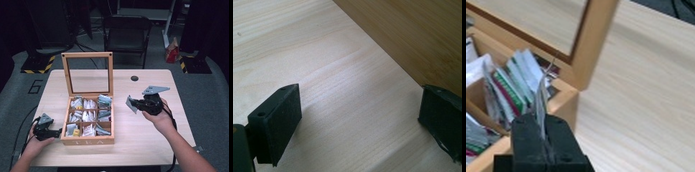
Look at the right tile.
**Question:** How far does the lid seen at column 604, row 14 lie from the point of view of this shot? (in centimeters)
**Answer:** The camera sees the lid seen at column 604, row 14 at a depth of 26.0 centimeters.

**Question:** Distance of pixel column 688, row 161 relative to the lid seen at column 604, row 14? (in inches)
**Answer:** Measured point to point, the lid seen at column 604, row 14 and pixel column 688, row 161 are 7.0 inches apart.

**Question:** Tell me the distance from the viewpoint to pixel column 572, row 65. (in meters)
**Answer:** Pixel column 572, row 65 lies at roughly 0.289 meters from the camera.

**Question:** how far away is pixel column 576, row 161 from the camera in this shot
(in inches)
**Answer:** Pixel column 576, row 161 has a depth from the camera of 3.1 inches.

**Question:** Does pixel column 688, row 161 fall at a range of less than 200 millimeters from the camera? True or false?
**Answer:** False.

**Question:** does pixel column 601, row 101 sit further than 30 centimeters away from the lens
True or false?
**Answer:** True.

